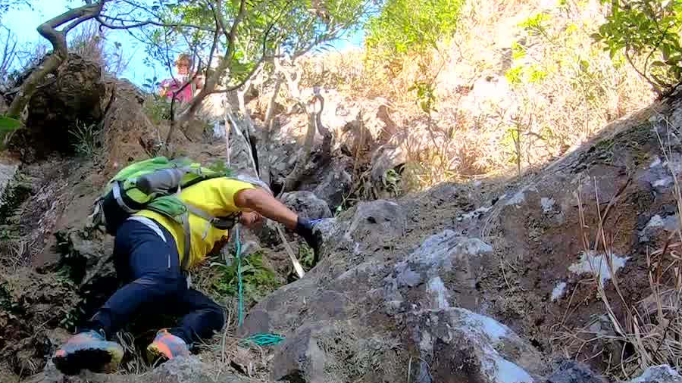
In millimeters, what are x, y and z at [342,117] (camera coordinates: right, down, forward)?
(10, -651, 8332)

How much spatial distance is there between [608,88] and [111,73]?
419 centimetres

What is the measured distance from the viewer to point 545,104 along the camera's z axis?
7472 mm

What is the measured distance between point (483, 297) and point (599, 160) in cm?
92

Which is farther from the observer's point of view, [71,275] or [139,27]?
[139,27]

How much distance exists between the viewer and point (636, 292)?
156 inches

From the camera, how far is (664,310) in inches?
141

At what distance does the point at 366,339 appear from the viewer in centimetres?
432

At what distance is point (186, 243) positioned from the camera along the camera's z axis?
517 centimetres

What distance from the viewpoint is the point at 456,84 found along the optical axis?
9.57 m

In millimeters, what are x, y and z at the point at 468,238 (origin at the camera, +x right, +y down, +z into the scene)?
(627, 237, 4622)

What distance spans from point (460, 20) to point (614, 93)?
3.90 metres

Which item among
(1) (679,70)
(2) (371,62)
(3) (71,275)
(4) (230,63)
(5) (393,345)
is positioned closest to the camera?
(5) (393,345)

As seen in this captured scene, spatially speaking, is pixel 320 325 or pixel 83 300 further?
pixel 83 300

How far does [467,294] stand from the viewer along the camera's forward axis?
438 centimetres

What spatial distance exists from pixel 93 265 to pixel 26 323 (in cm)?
56

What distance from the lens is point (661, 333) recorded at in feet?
11.3

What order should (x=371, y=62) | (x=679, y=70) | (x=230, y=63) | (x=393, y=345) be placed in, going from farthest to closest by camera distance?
(x=371, y=62) → (x=230, y=63) → (x=679, y=70) → (x=393, y=345)

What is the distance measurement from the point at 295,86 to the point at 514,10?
305 cm

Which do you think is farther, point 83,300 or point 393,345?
point 83,300

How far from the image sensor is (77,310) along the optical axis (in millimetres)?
5761

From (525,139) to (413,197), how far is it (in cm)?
161

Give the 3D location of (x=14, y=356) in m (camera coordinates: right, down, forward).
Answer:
(-2.06, 1.04, 5.69)
